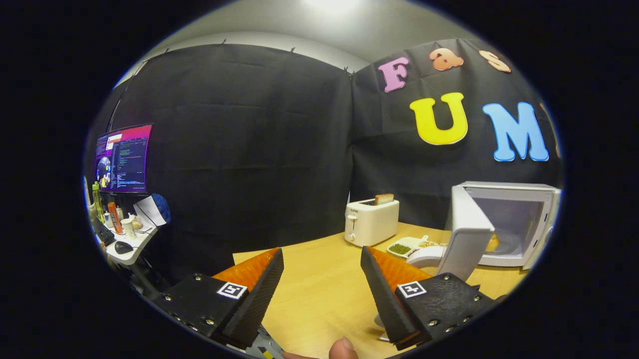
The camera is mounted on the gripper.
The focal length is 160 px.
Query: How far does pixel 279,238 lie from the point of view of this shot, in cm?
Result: 82.6cm from the camera.
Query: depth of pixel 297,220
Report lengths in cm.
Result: 87.9cm, roughly.
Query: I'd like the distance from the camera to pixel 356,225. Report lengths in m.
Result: That's 0.520m.
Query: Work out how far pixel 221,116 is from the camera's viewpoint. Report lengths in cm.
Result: Roughly 63.4cm.
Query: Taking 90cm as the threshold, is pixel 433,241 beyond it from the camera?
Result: no
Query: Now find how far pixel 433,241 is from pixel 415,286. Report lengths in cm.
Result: Roughly 59.2cm in a straight line.
